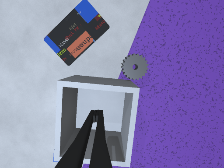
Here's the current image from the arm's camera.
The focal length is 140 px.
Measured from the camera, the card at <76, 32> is 0.20 m away.
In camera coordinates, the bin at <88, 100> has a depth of 0.22 m.
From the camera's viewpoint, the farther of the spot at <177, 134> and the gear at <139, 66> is the spot at <177, 134>.
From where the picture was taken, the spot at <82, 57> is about 0.21 m away.
